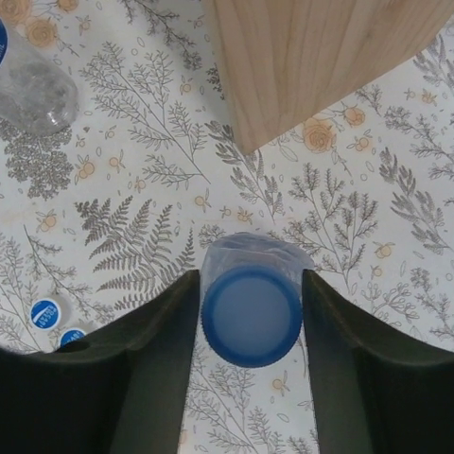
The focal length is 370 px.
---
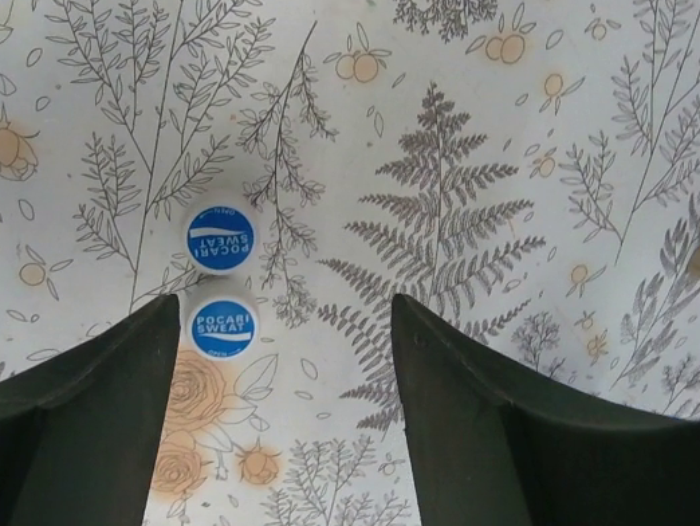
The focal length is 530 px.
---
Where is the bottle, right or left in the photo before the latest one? Left.
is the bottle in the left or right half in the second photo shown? Left.
